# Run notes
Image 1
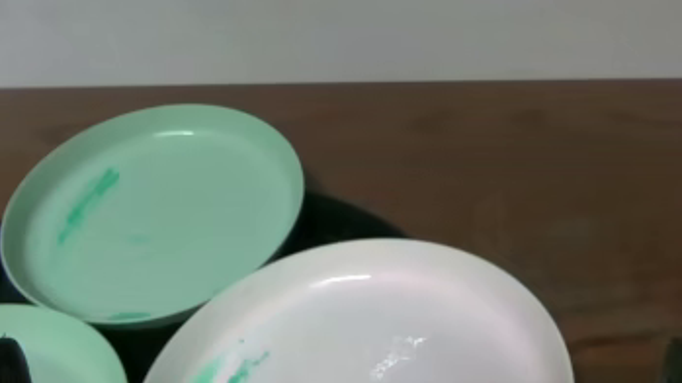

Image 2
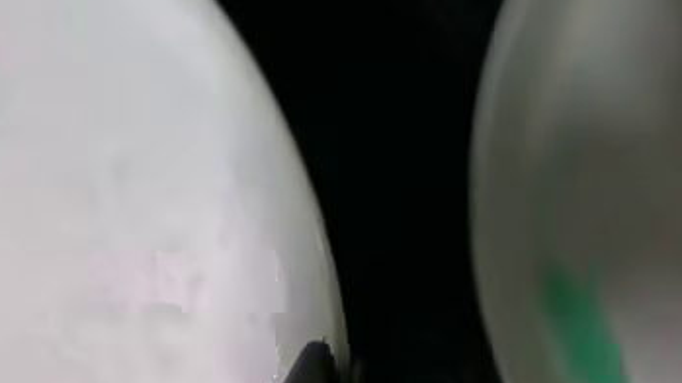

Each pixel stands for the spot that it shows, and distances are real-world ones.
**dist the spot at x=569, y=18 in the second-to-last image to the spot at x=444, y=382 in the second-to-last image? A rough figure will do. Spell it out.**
forty centimetres

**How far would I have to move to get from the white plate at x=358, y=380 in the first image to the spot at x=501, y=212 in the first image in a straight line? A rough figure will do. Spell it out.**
eighteen centimetres

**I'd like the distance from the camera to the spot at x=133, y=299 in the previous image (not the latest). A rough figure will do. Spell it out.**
thirty-five centimetres

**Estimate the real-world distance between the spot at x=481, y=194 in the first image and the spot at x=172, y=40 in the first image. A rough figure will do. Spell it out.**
thirty-four centimetres

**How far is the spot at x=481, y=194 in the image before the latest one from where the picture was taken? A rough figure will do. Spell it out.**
forty-four centimetres

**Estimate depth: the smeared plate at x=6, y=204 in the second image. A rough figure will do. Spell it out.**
eleven centimetres

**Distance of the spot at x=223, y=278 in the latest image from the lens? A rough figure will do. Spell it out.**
ten centimetres

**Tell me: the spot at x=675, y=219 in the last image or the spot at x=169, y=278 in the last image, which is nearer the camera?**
the spot at x=169, y=278 in the last image

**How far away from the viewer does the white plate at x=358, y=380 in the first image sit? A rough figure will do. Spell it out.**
twenty-nine centimetres

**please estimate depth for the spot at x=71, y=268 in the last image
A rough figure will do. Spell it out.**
eleven centimetres

